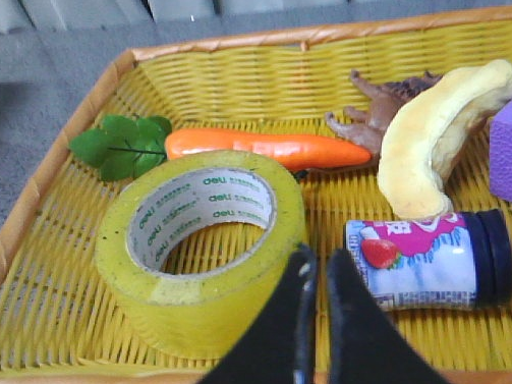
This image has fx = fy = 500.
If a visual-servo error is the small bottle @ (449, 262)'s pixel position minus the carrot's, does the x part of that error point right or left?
Right.
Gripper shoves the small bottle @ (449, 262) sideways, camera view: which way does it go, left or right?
Right.
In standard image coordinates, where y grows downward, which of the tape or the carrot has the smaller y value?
The carrot.
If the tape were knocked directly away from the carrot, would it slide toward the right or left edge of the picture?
Left.
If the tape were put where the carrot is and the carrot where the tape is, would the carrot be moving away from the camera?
No.
